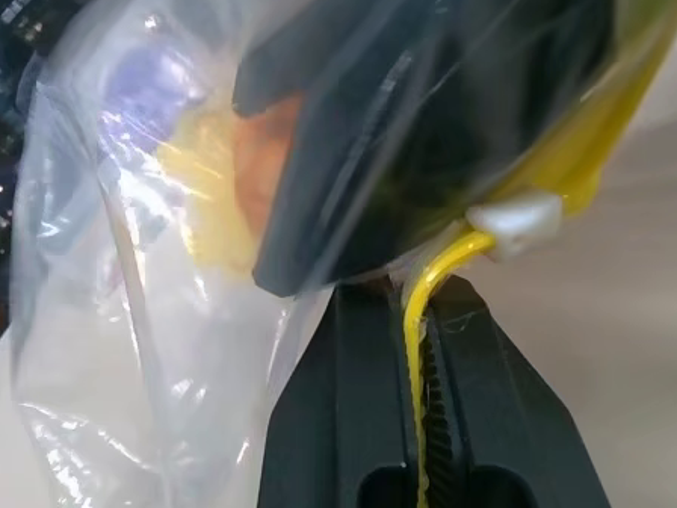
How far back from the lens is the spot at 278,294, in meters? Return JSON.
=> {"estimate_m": 0.090}
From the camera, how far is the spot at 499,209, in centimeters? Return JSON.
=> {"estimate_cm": 7.6}
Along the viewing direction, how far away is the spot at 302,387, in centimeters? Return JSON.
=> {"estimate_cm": 6.9}
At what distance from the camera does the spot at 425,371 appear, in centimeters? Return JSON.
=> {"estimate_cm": 7.4}
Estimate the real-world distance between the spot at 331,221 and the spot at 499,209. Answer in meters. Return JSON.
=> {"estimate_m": 0.021}
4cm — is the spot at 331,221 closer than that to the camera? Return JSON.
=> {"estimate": false}
